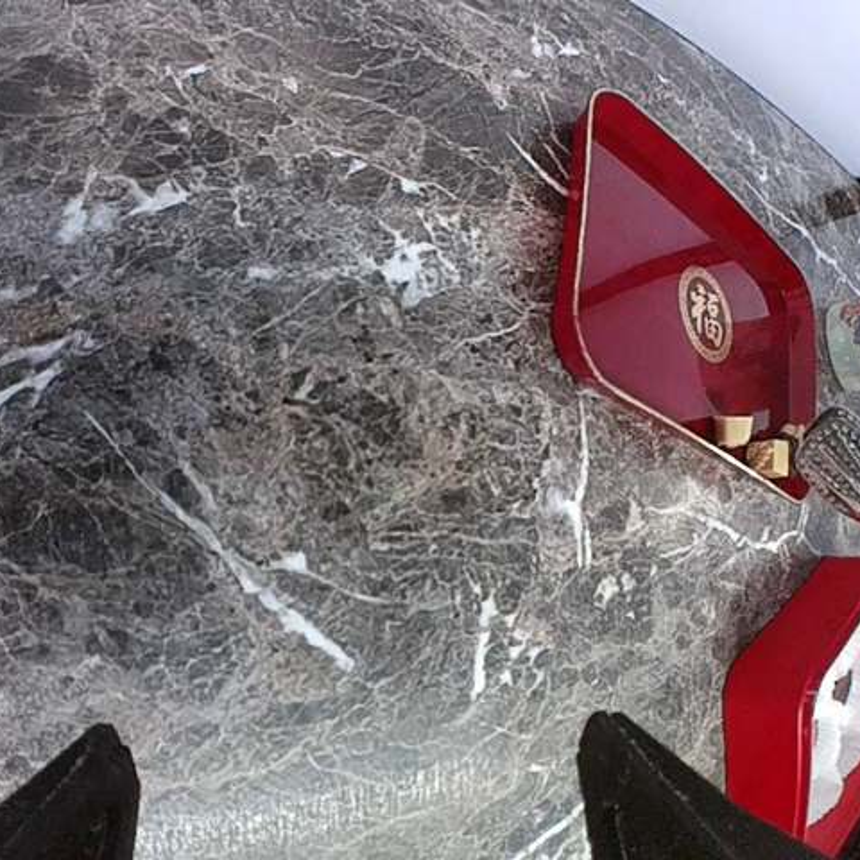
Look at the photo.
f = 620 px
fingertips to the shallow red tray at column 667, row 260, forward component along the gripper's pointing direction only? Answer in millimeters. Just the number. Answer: 239
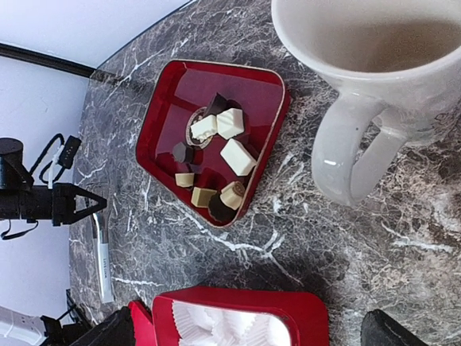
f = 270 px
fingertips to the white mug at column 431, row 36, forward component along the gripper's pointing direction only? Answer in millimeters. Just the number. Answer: 89
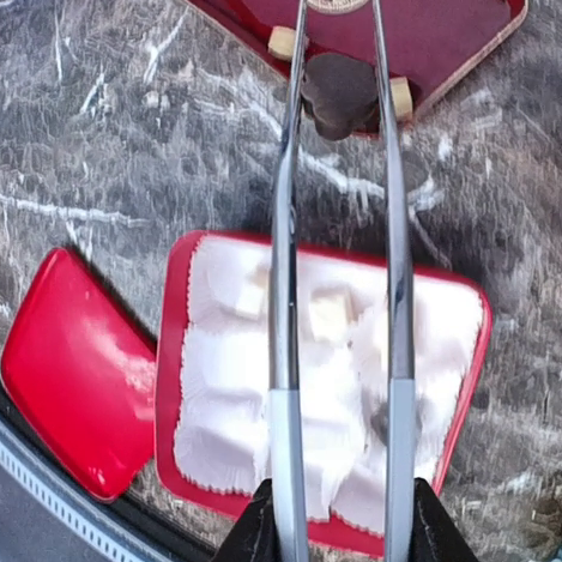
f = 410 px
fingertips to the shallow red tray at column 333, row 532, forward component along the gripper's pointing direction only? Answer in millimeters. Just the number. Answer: 86
